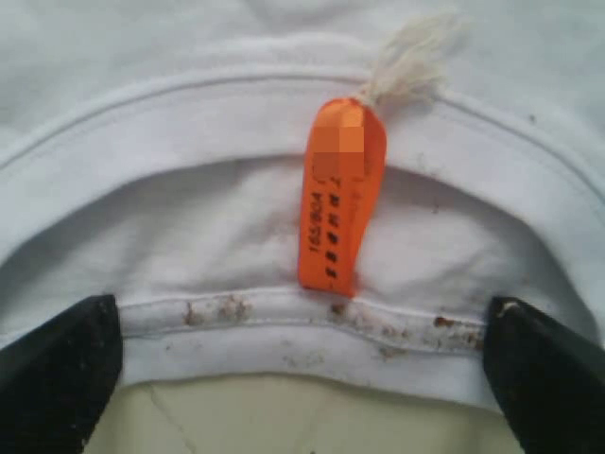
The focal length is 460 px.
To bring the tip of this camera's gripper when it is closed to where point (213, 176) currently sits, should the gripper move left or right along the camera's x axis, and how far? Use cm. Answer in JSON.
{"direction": "left", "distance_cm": 2.4}

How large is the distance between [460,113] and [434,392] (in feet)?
0.251

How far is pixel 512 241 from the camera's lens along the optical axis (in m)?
0.117

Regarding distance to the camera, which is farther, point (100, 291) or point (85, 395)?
point (100, 291)

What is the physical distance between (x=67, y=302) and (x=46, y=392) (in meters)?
0.042

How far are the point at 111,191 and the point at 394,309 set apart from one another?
3.10 inches

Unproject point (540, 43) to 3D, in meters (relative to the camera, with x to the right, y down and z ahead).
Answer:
(0.054, -0.037, 0.106)

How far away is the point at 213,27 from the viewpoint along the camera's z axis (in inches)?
4.20

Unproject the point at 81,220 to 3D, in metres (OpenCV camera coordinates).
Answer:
(-0.056, 0.004, 0.120)

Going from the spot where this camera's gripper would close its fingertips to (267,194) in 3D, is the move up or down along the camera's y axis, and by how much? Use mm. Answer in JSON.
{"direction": "up", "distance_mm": 35}

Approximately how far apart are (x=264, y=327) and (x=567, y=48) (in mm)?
100

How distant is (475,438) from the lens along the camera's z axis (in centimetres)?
13.6

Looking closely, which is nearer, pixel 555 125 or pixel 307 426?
pixel 555 125

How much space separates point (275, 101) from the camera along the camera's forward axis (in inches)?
4.36

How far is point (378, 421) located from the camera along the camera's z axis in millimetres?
135

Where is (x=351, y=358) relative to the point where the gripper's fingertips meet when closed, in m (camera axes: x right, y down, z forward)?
(0.012, 0.010, 0.008)

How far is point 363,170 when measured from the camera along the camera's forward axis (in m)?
0.104

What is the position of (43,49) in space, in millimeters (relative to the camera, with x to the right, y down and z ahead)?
(-60, -36, 109)

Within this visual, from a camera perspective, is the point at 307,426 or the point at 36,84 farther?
the point at 307,426

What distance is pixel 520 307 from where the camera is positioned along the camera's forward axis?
108mm

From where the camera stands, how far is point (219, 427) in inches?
5.38

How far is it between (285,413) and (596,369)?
3.27 inches

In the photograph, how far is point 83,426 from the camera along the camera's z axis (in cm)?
10.2

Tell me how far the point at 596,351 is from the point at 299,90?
81 millimetres

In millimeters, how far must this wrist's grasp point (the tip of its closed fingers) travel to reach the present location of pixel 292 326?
7
